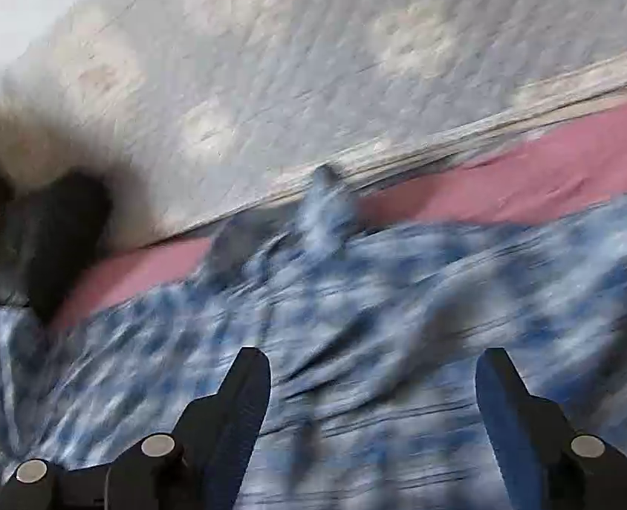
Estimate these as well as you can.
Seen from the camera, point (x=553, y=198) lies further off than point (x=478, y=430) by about 0.110 m.
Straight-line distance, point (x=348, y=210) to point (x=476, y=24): 0.238 m.
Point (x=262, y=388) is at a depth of 0.115 m.
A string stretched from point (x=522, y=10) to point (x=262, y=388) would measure 0.442 m.
